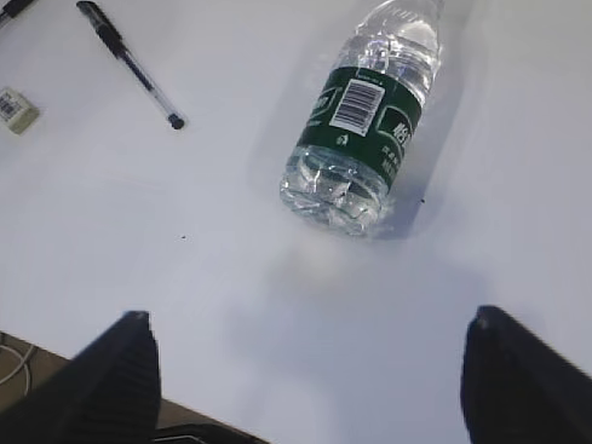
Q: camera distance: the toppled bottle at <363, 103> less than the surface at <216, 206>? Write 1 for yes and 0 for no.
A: 1
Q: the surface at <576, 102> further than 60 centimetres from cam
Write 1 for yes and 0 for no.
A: 0
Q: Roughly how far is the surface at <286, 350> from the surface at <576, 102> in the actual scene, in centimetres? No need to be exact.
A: That's roughly 23 centimetres.
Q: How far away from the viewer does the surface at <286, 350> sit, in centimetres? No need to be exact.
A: Estimated at 35 centimetres.
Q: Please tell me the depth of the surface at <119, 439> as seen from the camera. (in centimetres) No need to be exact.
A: The surface at <119, 439> sits about 10 centimetres away.
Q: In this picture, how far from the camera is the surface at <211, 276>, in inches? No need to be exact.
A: Approximately 15 inches.
